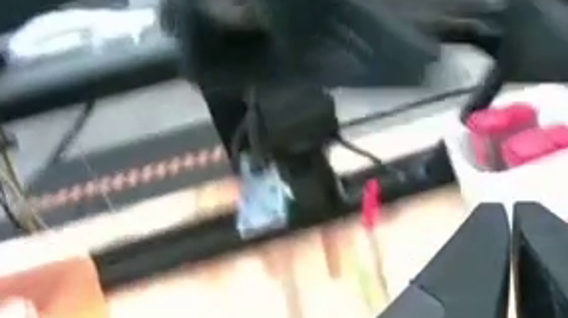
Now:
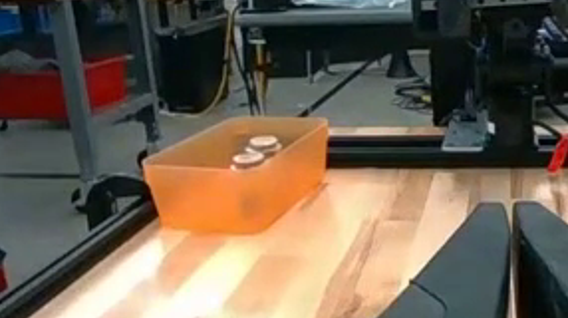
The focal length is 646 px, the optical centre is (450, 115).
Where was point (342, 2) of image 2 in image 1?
[74, 49]
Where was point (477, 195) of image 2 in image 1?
[292, 286]
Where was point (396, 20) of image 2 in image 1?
[150, 62]
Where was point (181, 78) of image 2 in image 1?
out of view
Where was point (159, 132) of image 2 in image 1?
out of view
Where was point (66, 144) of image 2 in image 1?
out of view
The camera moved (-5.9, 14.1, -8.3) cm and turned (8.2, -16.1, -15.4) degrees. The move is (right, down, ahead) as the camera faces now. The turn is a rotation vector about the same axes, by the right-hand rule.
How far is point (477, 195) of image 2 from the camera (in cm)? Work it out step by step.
Same point in image 1: (292, 286)
Lens distortion: small
With the camera's turn undone = (292, 286) rotated by (-8.2, 16.1, 15.4) degrees = (420, 355)
Disparity in y = 355 - 195 = 160 px
Pixels from centre = 355 - 115 = 240 px
Depth = (focal length * move down - pixels from centre * move ahead) / disparity = (646 * 14.1 - 240 * (-8.3)) / 160 = (9108.6 - (-1992)) / 160 = 11100.6 / 160 = 69.4 cm
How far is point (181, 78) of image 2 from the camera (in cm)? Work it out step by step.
Same point in image 1: out of view, so can't triangulate
Depth ≈ 421.4 cm
